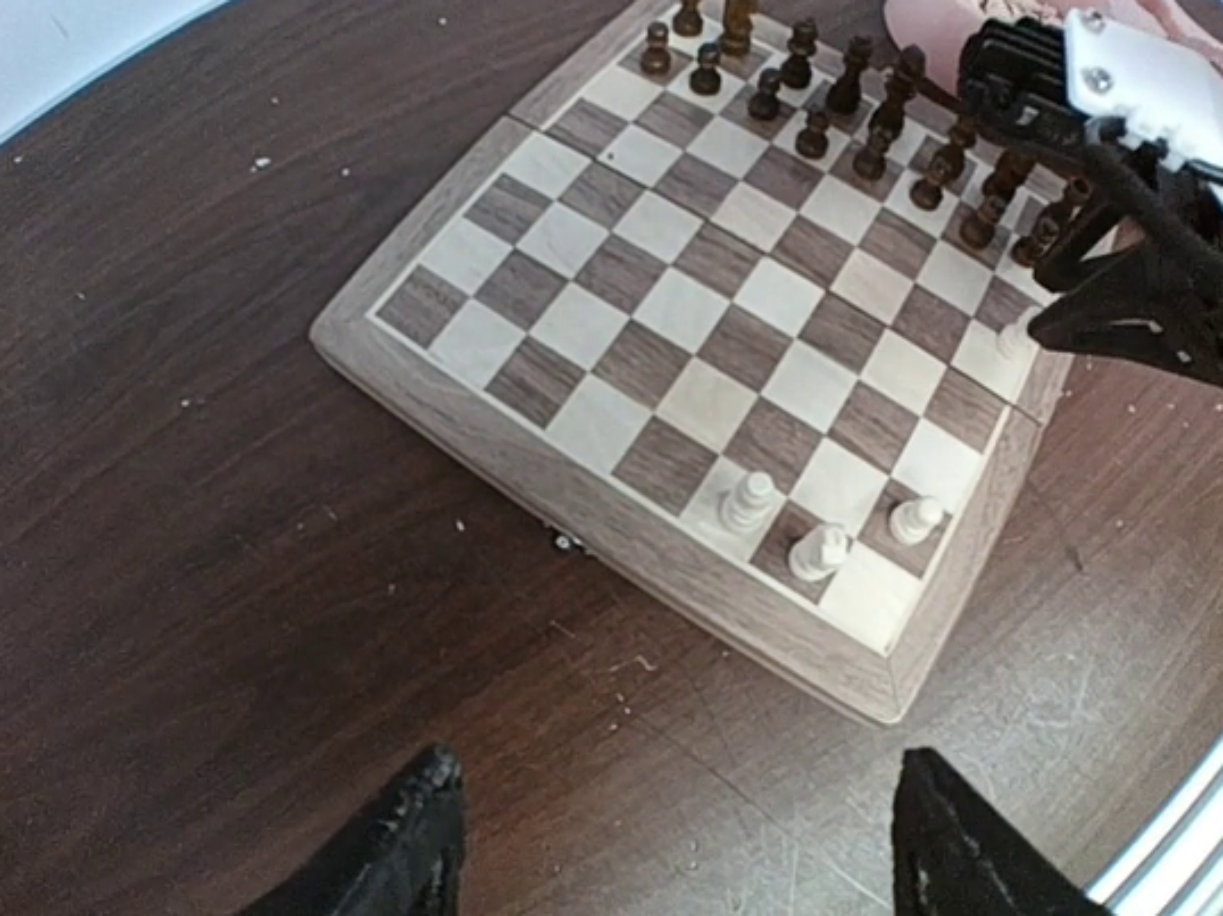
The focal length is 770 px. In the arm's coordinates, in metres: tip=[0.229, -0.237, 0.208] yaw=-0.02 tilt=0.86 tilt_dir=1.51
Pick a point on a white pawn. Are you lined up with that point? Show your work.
White pawn: at (821, 551)
Where the gripper would land if it went straight down: (652, 747)
Gap right in the picture ~ 0.053 m
Gap up in the picture ~ 0.064 m
Picture right, in the arm's axes = (cos(yaw), sin(yaw)) = (cos(-0.02), sin(-0.02)) = (1.000, -0.020)
Picture up, in the arm's axes = (-sin(yaw), cos(yaw)) = (0.020, 1.000)
Move = gap right * picture right + gap up * picture up = 0.053 * (1.000, -0.020) + 0.064 * (0.020, 1.000) = (0.054, 0.063) m
New position = tip + move = (0.229, -0.237) + (0.054, 0.063) = (0.283, -0.174) m
Length of the move = sqrt(0.054**2 + 0.063**2) = 0.083 m
Lined up (within 0.02 m)? 0.083 >= 0.02, so no
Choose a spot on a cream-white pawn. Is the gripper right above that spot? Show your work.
Cream-white pawn: at (746, 505)
Where the gripper would land if it went straight down: (652, 747)
Gap right in the picture ~ 0.031 m
Gap up in the picture ~ 0.086 m
Picture right, in the arm's axes = (cos(yaw), sin(yaw)) = (cos(-0.02), sin(-0.02)) = (1.000, -0.020)
Picture up, in the arm's axes = (-sin(yaw), cos(yaw)) = (0.020, 1.000)
Move = gap right * picture right + gap up * picture up = 0.031 * (1.000, -0.020) + 0.086 * (0.020, 1.000) = (0.033, 0.085) m
New position = tip + move = (0.229, -0.237) + (0.033, 0.085) = (0.262, -0.152) m
Length of the move = sqrt(0.033**2 + 0.085**2) = 0.091 m
Lined up (within 0.02 m)? 0.091 >= 0.02, so no
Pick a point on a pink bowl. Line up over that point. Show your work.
Pink bowl: at (928, 12)
Where the gripper would land if it went straight down: (652, 747)
Gap right in the picture ~ 0.151 m
Gap up in the picture ~ 0.378 m
Picture right, in the arm's axes = (cos(yaw), sin(yaw)) = (cos(-0.02), sin(-0.02)) = (1.000, -0.020)
Picture up, in the arm's axes = (-sin(yaw), cos(yaw)) = (0.020, 1.000)
Move = gap right * picture right + gap up * picture up = 0.151 * (1.000, -0.020) + 0.378 * (0.020, 1.000) = (0.159, 0.375) m
New position = tip + move = (0.229, -0.237) + (0.159, 0.375) = (0.388, 0.138) m
Length of the move = sqrt(0.159**2 + 0.375**2) = 0.407 m
Already lined up (within 0.02 m)? 0.407 >= 0.02, so no
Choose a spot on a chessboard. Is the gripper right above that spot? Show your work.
Chessboard: at (644, 307)
Where the gripper would land if it went straight down: (652, 747)
Gap right in the picture ~ -0.007 m
Gap up in the picture ~ 0.173 m
Picture right, in the arm's axes = (cos(yaw), sin(yaw)) = (cos(-0.02), sin(-0.02)) = (1.000, -0.020)
Picture up, in the arm's axes = (-sin(yaw), cos(yaw)) = (0.020, 1.000)
Move = gap right * picture right + gap up * picture up = -0.007 * (1.000, -0.020) + 0.173 * (0.020, 1.000) = (-0.004, 0.173) m
New position = tip + move = (0.229, -0.237) + (-0.004, 0.173) = (0.225, -0.064) m
Length of the move = sqrt((-0.004)**2 + 0.173**2) = 0.173 m
Lined up (within 0.02 m)? 0.173 >= 0.02, so no
